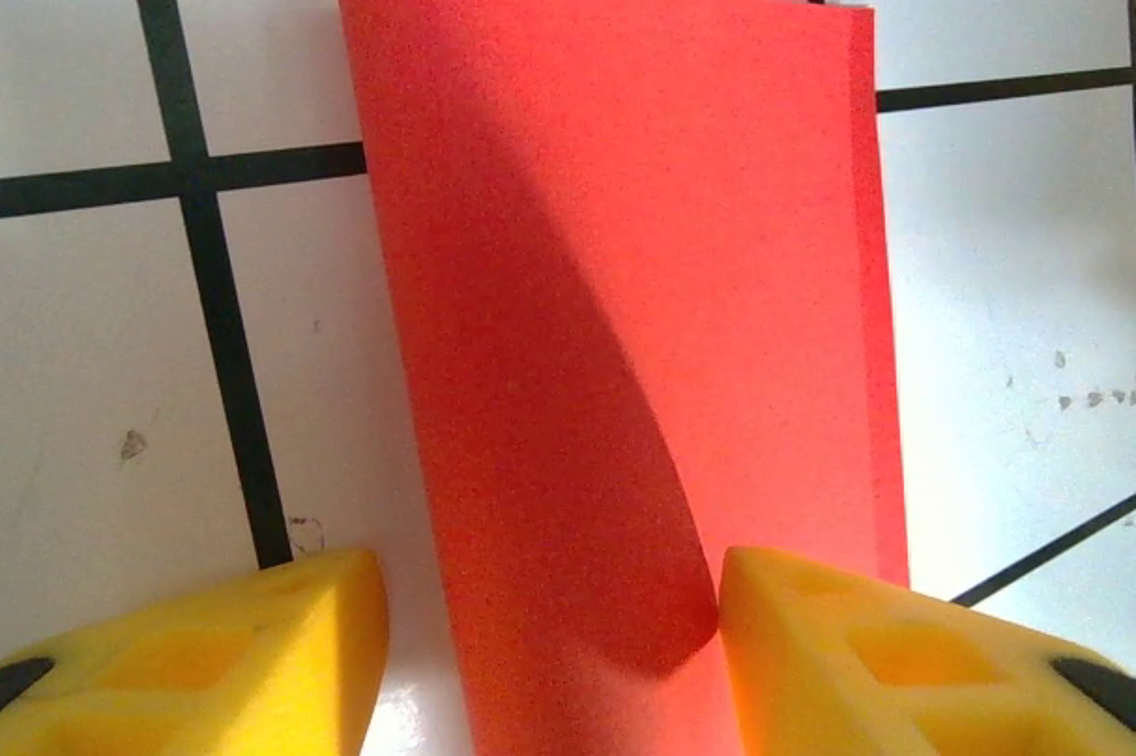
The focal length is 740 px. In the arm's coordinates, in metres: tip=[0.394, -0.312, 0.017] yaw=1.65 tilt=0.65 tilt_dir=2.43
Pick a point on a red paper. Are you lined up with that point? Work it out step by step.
Red paper: pixel (622, 156)
Spot straight below the gripper: (544, 580)
Gap right in the image ~ 0.014 m
Gap up in the image ~ 0.055 m
Image right, in the arm's axes = (cos(yaw), sin(yaw)) = (cos(1.65), sin(1.65)) = (-0.079, 0.997)
Image up, in the arm's axes = (-sin(yaw), cos(yaw)) = (-0.997, -0.079)
Move = gap right * image right + gap up * image up = 0.014 * (-0.079, 0.997) + 0.055 * (-0.997, -0.079) = (-0.056, 0.010) m
Goal = tip + move = (0.394, -0.312) + (-0.056, 0.010) = (0.338, -0.302) m
Length of the move = sqrt((-0.056)**2 + 0.010**2) = 0.057 m
Lined up (within 0.02 m)? 0.057 >= 0.02, so no
